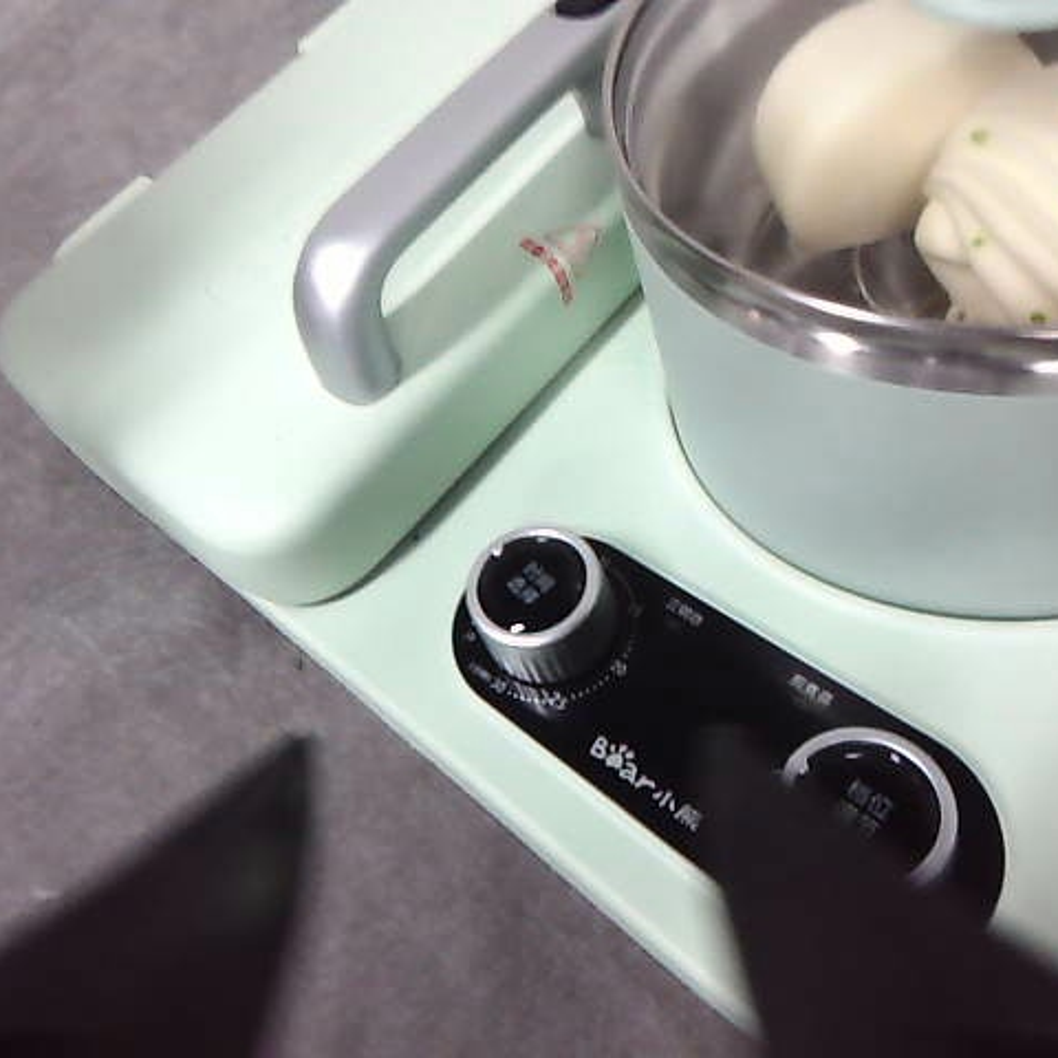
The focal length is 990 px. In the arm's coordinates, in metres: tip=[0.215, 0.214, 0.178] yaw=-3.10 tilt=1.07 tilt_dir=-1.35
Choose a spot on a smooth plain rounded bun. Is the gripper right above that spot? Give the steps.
Smooth plain rounded bun: at (869, 113)
Where the gripper would land: (669, 980)
Gap right in the picture ≈ 0.074 m
Gap up in the picture ≈ 0.152 m
Picture right, in the arm's axes = (cos(yaw), sin(yaw)) = (cos(-3.10), sin(-3.10)) = (-0.999, -0.042)
Picture up, in the arm's axes = (-sin(yaw), cos(yaw)) = (0.042, -0.999)
Move = gap right × picture right + gap up × picture up = 0.074 × (-0.999, -0.042) + 0.152 × (0.042, -0.999) = (-0.068, -0.155) m
New position = tip + move = (0.215, 0.214) + (-0.068, -0.155) = (0.147, 0.059) m
Distance to move = √((-0.068)² + (-0.155)²) = 0.169 m
Lined up (within 0.02 m)? 0.169 ≥ 0.02, so no
